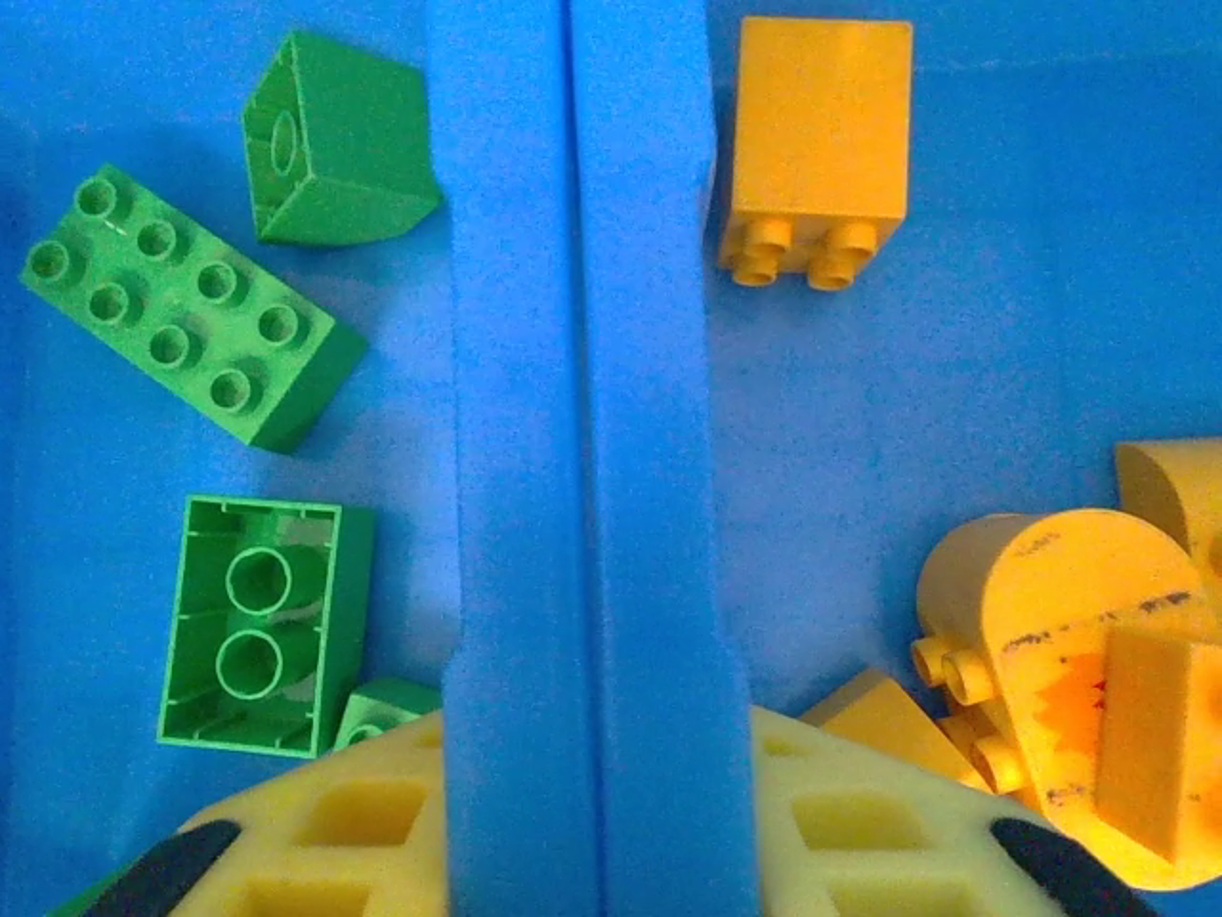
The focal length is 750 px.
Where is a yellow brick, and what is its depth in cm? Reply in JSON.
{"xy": [818, 144], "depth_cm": 13.5}
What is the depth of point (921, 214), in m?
0.16
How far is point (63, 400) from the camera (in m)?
0.17
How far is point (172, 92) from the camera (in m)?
0.17
